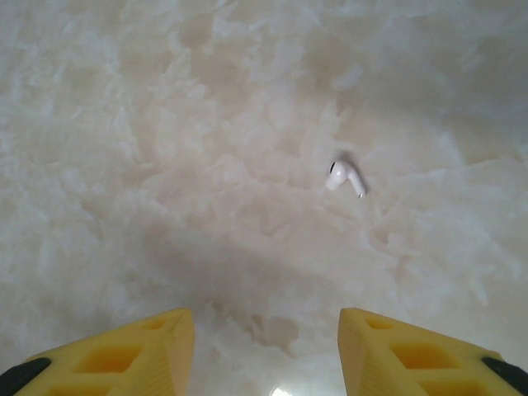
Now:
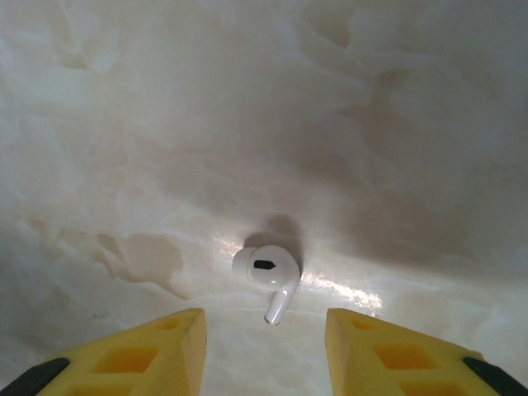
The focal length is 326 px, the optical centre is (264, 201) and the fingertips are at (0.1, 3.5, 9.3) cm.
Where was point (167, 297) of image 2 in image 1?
[285, 356]
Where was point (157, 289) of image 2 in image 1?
[279, 351]
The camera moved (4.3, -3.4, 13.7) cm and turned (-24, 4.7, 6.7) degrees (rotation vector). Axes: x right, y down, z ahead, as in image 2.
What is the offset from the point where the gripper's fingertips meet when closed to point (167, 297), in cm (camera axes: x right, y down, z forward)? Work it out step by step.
Match in image 1: (285, 356)
Lens distortion: small
Corrected for the turn = (285, 356) rotated by (24, -4.7, -6.7) degrees = (266, 208)
Shift in x = 266 - 167 = 99 px
Pixels from centre = 266 - 264 = 2 px
Depth = (focal length · move right - pixels from centre · move ahead) / shift = (326 · 4.3 - 2 · 13.7) / 99 = (1401.8 - 27.4) / 99 = 1374.4 / 99 = 13.9 cm
Right of the camera = (x - centre x) · depth / focal length = (167 - 264) · 13.9 / 326 = -4.1 cm
Down from the camera = (y - centre y) · depth / focal length = (297 - 201) · 13.9 / 326 = 4.1 cm
From the fingertips = (right, down, depth) - fingertips = (-4.1, 4.1, 13.9) - (0.1, 3.5, 9.3) = (-4.2, 0.6, 4.6) cm
Between the fingers? no
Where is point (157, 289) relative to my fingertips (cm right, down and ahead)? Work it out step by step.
Match in image 1: (279, 351)
Lens distortion: small
Corrected for the turn = (279, 351) rotated by (24, -4.7, -6.7) degrees = (260, 204)
Shift in x = 260 - 157 = 103 px
Pixels from centre = 260 - 264 = -4 px
Depth = (focal length · move right - pixels from centre · move ahead) / shift = (326 · 4.3 - (-4) · 13.7) / 103 = (1401.8 - (-54.8)) / 103 = 1456.6 / 103 = 14.1 cm
Right of the camera = (x - centre x) · depth / focal length = (157 - 264) · 14.1 / 326 = -4.6 cm
Down from the camera = (y - centre y) · depth / focal length = (289 - 201) · 14.1 / 326 = 3.8 cm
From the fingertips = (right, down, depth) - fingertips = (-4.6, 3.8, 14.1) - (0.1, 3.5, 9.3) = (-4.7, 0.3, 4.8) cm
Between the fingers? no
